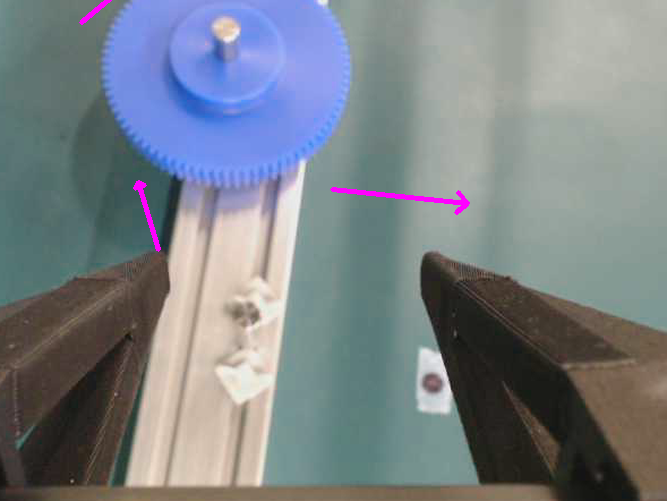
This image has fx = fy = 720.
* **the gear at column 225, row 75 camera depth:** 337 millimetres
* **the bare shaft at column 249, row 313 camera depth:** 334 millimetres
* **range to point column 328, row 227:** 390 millimetres
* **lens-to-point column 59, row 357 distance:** 107 millimetres
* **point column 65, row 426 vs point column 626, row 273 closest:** point column 65, row 426
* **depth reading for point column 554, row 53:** 444 millimetres
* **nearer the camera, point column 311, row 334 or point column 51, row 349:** point column 51, row 349
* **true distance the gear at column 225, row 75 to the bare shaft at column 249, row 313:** 112 millimetres
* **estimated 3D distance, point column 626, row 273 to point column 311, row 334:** 178 millimetres
